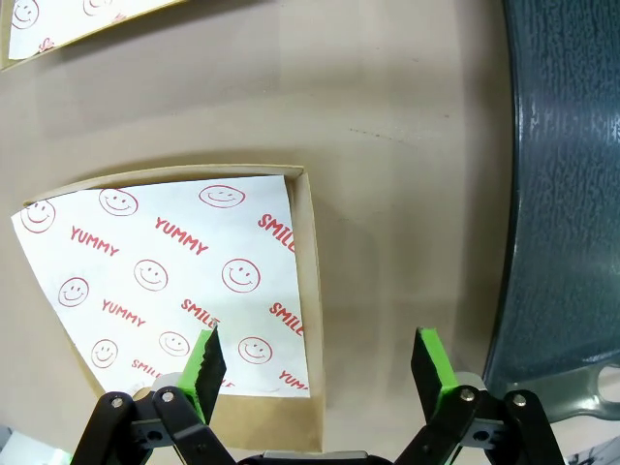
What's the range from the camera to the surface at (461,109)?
Approx. 125 mm.

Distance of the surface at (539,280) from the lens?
Approx. 145 mm.

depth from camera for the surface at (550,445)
Approx. 63 mm.

